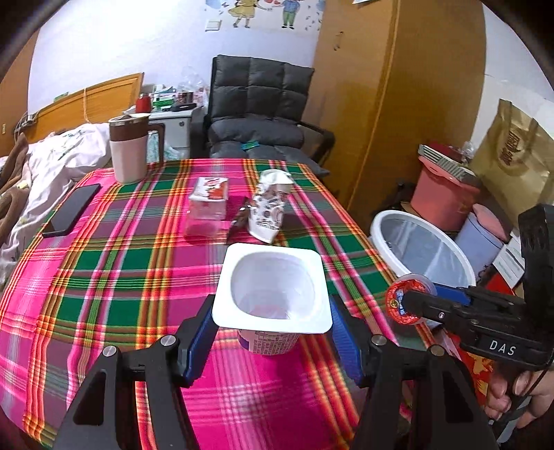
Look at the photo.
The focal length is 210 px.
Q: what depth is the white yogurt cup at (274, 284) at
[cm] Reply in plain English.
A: Its depth is about 13.2 centimetres.
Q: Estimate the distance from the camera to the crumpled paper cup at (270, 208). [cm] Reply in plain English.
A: Looks like 25.7 centimetres.
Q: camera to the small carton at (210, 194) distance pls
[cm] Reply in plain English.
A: I'd say 28.4 centimetres.
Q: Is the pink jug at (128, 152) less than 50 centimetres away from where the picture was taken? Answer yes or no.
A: yes
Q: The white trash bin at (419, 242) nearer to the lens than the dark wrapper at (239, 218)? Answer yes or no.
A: no
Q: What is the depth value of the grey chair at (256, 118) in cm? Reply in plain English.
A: The camera is 80.9 centimetres from the grey chair at (256, 118).
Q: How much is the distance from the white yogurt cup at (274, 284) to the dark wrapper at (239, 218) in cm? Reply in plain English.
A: Roughly 15.5 centimetres in a straight line.
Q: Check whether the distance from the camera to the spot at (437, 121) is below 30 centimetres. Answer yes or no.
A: no
